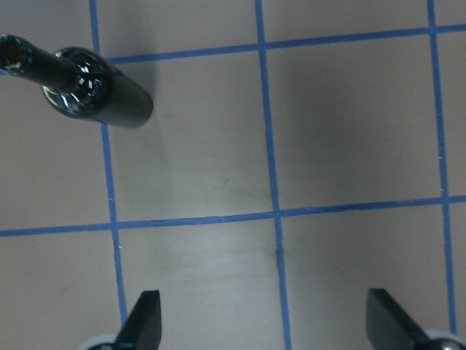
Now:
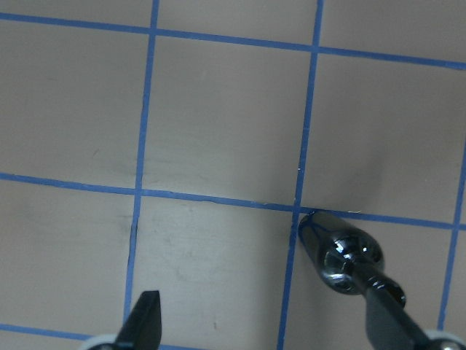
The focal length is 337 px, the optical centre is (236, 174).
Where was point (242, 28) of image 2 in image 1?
[354, 25]
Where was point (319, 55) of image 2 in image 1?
[438, 35]
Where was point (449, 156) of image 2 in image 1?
out of view
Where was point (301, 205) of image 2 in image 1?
[450, 194]
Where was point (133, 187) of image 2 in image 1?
[271, 209]
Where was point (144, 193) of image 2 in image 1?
[283, 214]
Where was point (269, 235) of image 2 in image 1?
[420, 231]
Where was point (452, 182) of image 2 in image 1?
out of view
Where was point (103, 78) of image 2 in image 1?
[220, 105]
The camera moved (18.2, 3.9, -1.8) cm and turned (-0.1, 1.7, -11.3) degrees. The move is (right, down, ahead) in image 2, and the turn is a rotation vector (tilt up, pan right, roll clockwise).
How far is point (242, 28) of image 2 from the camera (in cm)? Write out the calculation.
In image 1: (354, 25)
Lens distortion: small
Without the rotation = (354, 25) rotated by (0.1, -1.7, 11.3) degrees = (370, 51)
Shift in x = 370 - 242 = 128 px
Pixels from centre = 370 - 236 = 134 px
Depth = (focal length * move right - pixels from centre * move ahead) / shift = (337 * 18.2 - 134 * (-1.8)) / 128 = (6133.4 - (-241.2)) / 128 = 6374.6 / 128 = 49.8 cm
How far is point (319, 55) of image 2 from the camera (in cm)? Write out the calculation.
In image 1: (438, 35)
Lens distortion: small
Without the rotation = (438, 35) rotated by (0.1, -1.7, 11.3) degrees = (448, 77)
Shift in x = 448 - 319 = 129 px
Pixels from centre = 448 - 236 = 212 px
Depth = (focal length * move right - pixels from centre * move ahead) / shift = (337 * 18.2 - 212 * (-1.8)) / 129 = (6133.4 - (-381.6)) / 129 = 6515 / 129 = 50.5 cm
